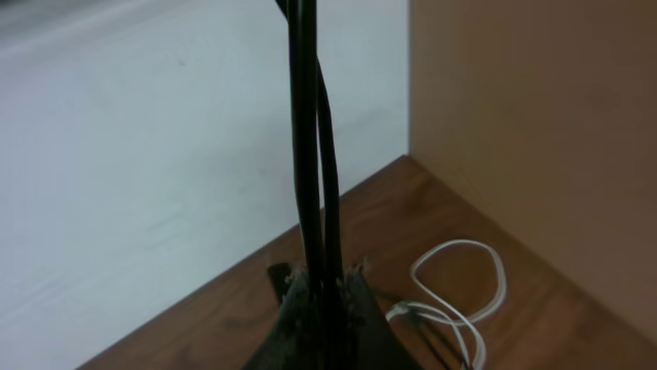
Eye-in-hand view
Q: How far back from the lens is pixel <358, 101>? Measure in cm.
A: 46.1
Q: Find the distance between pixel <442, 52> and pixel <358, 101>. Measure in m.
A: 0.121
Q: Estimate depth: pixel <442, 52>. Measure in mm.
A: 406
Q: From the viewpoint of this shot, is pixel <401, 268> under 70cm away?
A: Yes
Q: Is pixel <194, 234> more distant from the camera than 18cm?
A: Yes
